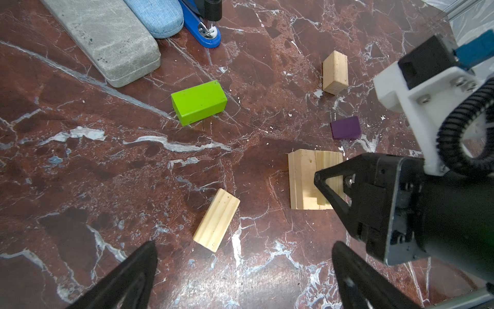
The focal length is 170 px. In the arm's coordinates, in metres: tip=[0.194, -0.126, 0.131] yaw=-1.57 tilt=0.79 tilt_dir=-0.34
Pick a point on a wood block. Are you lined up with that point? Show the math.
Wood block: at (211, 230)
Spot straight below the gripper: (212, 229)
Offset right in the picture ≈ -0.001 m
Offset up in the picture ≈ -0.001 m
Picture right, in the arm's axes = (cos(yaw), sin(yaw)) = (cos(-1.57), sin(-1.57)) = (0.001, -1.000)
Picture up, in the arm's axes = (-sin(yaw), cos(yaw)) = (1.000, 0.001)
Move = offset right × picture right + offset up × picture up = -0.001 × (0.001, -1.000) + (-0.001) × (1.000, 0.001) = (-0.001, 0.001) m
Target = tip + move = (0.194, -0.126) + (-0.001, 0.001) = (0.193, -0.125) m
Length of the move = √((-0.001)² + 0.001²) = 0.001 m
Lined up (within 0.02 m)? 0.001 < 0.02, so yes
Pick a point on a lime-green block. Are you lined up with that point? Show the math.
Lime-green block: at (201, 101)
Spot straight below the gripper: (212, 229)
Offset right in the picture ≈ -0.022 m
Offset up in the picture ≈ 0.138 m
Picture right, in the arm's axes = (cos(yaw), sin(yaw)) = (cos(-1.57), sin(-1.57)) = (0.001, -1.000)
Picture up, in the arm's axes = (-sin(yaw), cos(yaw)) = (1.000, 0.001)
Move = offset right × picture right + offset up × picture up = -0.022 × (0.001, -1.000) + 0.138 × (1.000, 0.001) = (0.138, 0.022) m
Target = tip + move = (0.194, -0.126) + (0.138, 0.022) = (0.332, -0.104) m
Length of the move = √(0.138² + 0.022²) = 0.140 m
Lined up (within 0.02 m)? 0.140 ≥ 0.02, so no
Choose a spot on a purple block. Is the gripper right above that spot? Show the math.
Purple block: at (345, 128)
Spot straight below the gripper: (212, 229)
Offset right in the picture ≈ 0.216 m
Offset up in the picture ≈ 0.141 m
Picture right, in the arm's axes = (cos(yaw), sin(yaw)) = (cos(-1.57), sin(-1.57)) = (0.001, -1.000)
Picture up, in the arm's axes = (-sin(yaw), cos(yaw)) = (1.000, 0.001)
Move = offset right × picture right + offset up × picture up = 0.216 × (0.001, -1.000) + 0.141 × (1.000, 0.001) = (0.141, -0.216) m
Target = tip + move = (0.194, -0.126) + (0.141, -0.216) = (0.335, -0.342) m
Length of the move = √(0.141² + (-0.216)²) = 0.258 m
Lined up (within 0.02 m)? 0.258 ≥ 0.02, so no
